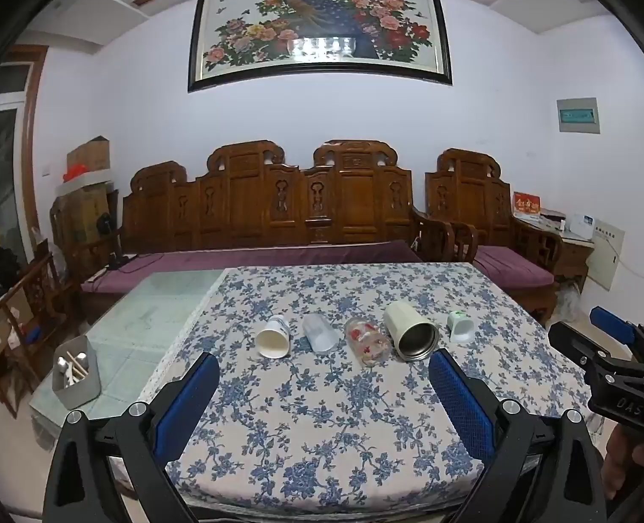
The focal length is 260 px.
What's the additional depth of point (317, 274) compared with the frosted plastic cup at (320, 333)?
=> 37 centimeters
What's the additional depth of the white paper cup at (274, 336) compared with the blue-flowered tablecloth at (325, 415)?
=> 13 centimeters
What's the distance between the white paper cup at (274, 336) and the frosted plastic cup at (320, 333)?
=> 10 centimeters
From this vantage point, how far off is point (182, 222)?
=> 161 centimeters
